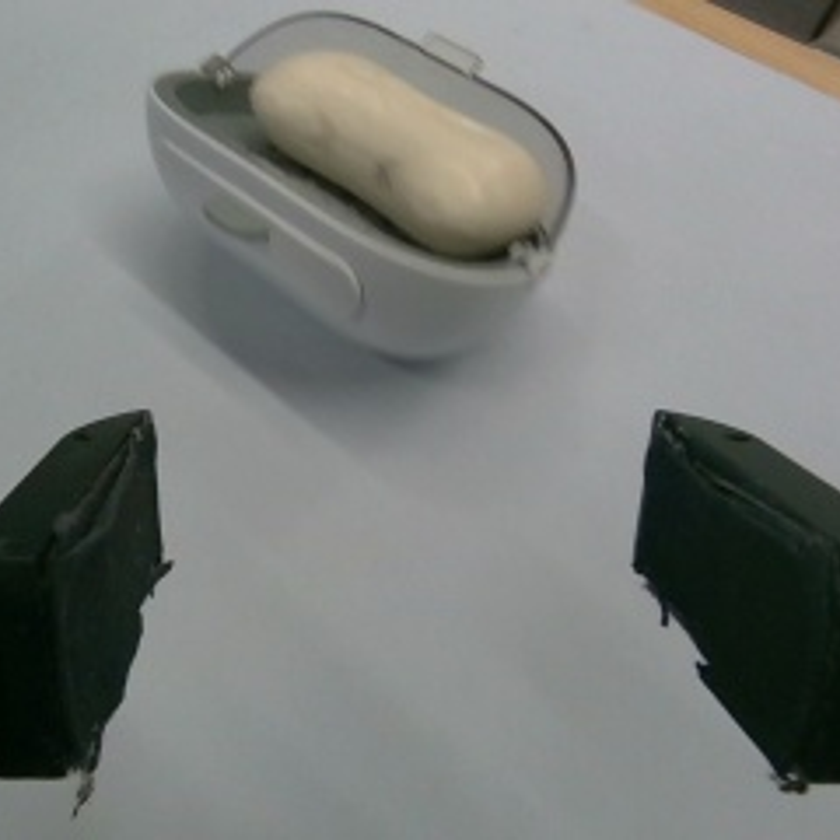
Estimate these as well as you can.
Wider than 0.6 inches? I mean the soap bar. Yes.
